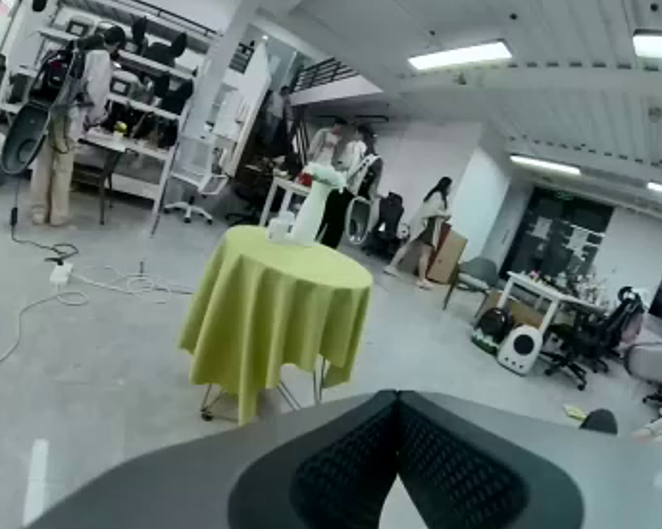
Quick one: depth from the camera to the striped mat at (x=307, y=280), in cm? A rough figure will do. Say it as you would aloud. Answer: Not in view.
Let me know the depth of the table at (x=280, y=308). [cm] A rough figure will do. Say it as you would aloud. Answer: Seventy-six centimetres.
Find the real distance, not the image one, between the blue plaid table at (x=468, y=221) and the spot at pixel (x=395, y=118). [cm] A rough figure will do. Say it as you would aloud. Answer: Not in this picture.
